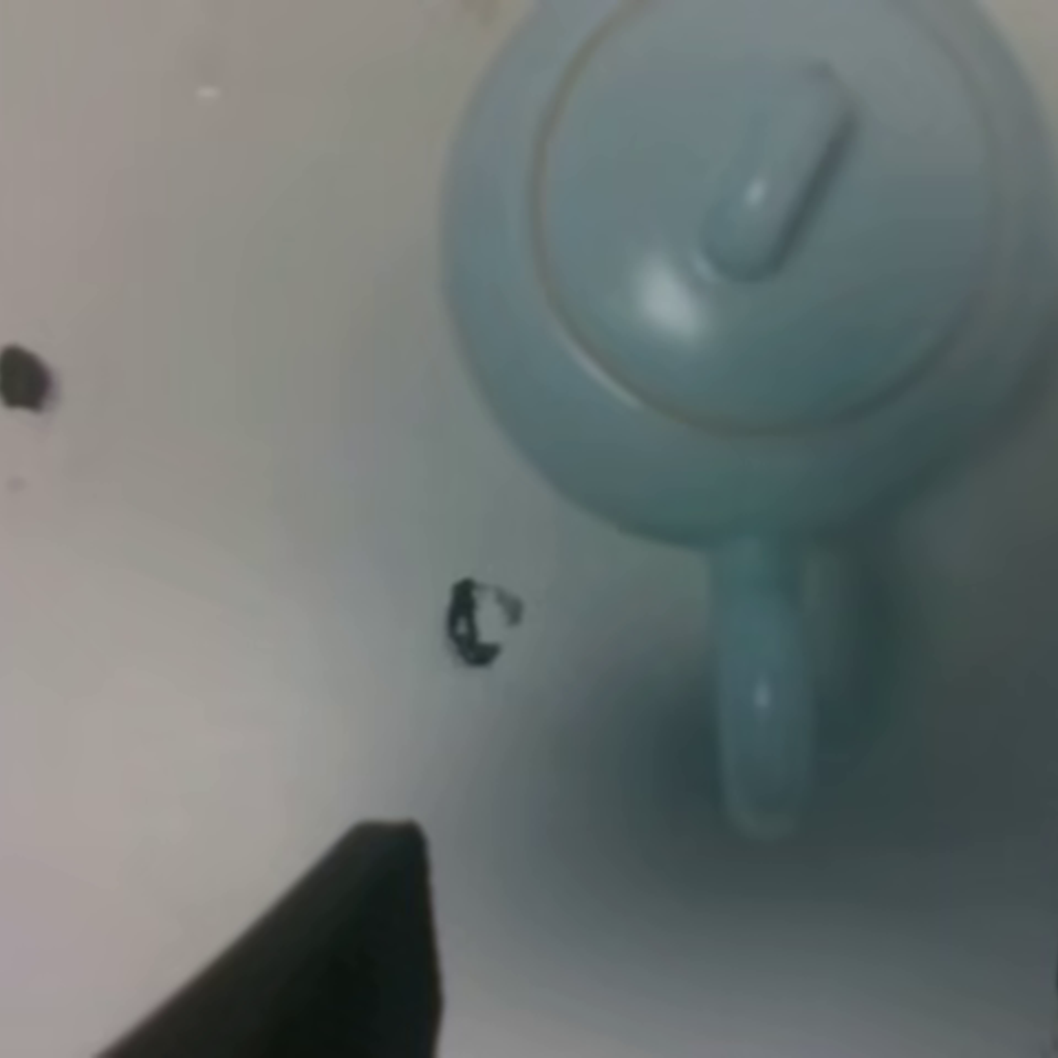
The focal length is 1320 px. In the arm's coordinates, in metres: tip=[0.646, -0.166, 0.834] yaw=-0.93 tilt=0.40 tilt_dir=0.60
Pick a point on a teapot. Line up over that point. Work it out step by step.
Teapot: at (754, 245)
Spot straight below the gripper: (702, 740)
Offset right in the picture ≈ 0.002 m
Offset up in the picture ≈ 0.060 m
Picture right, in the arm's axes = (cos(yaw), sin(yaw)) = (cos(-0.93), sin(-0.93)) = (0.598, -0.802)
Picture up, in the arm's axes = (-sin(yaw), cos(yaw)) = (0.802, 0.598)
Move = offset right × picture right + offset up × picture up = 0.002 × (0.598, -0.802) + 0.060 × (0.802, 0.598) = (0.049, 0.034) m
Goal = tip + move = (0.646, -0.166) + (0.049, 0.034) = (0.695, -0.132) m
Distance to move = √(0.049² + 0.034²) = 0.060 m
Lined up before the move (within 0.02 m)? 0.060 ≥ 0.02, so no
